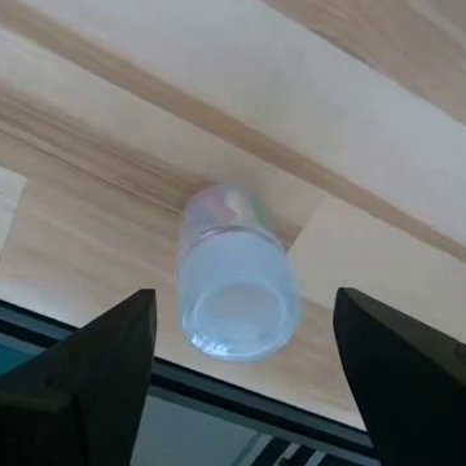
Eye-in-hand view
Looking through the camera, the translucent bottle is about 113 millimeters away.
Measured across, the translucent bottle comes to 34 millimeters.
